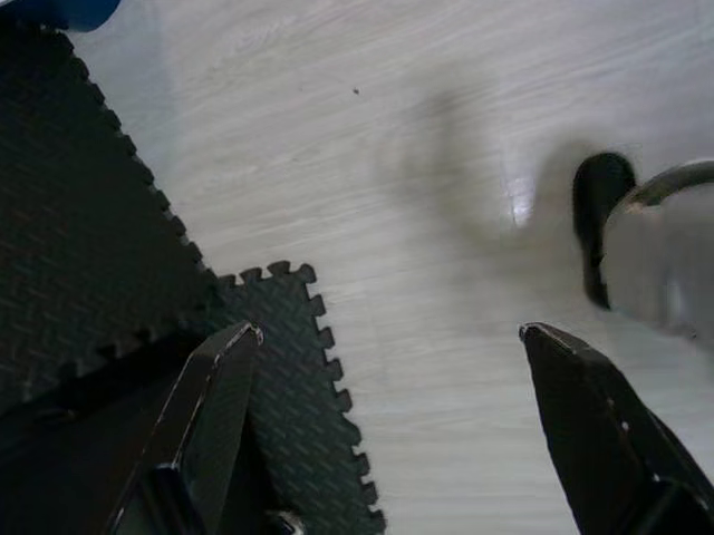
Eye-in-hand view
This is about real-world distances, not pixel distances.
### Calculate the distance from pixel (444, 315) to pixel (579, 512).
roughly 57.6 centimeters

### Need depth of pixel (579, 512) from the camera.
roughly 8.3 centimeters

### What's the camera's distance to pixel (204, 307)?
roughly 71.3 centimeters

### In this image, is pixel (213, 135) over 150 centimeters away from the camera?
no

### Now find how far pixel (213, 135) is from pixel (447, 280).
roughly 41.4 centimeters

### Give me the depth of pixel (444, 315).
roughly 65.4 centimeters

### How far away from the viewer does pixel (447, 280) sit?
roughly 64.2 centimeters

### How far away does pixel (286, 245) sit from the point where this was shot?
roughly 69.5 centimeters

